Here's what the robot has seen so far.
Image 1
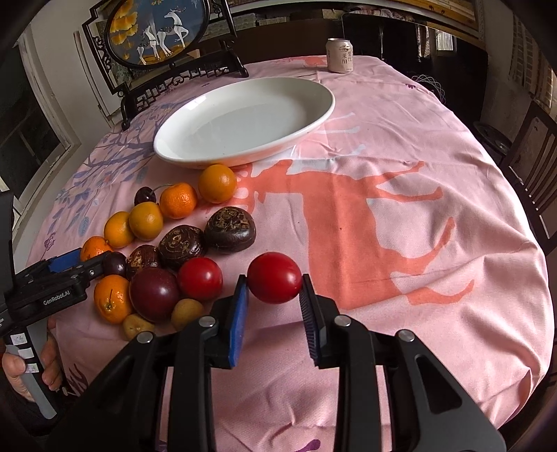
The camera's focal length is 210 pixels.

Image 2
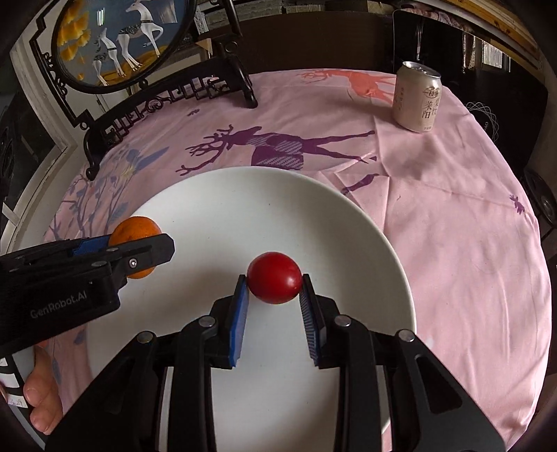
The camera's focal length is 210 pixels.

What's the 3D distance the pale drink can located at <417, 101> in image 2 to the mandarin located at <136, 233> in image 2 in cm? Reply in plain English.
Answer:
Looks like 31.8 cm.
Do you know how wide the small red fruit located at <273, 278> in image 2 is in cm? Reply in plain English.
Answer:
About 3.0 cm across.
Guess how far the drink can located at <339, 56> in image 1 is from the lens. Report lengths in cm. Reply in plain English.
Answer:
Close to 36.2 cm.
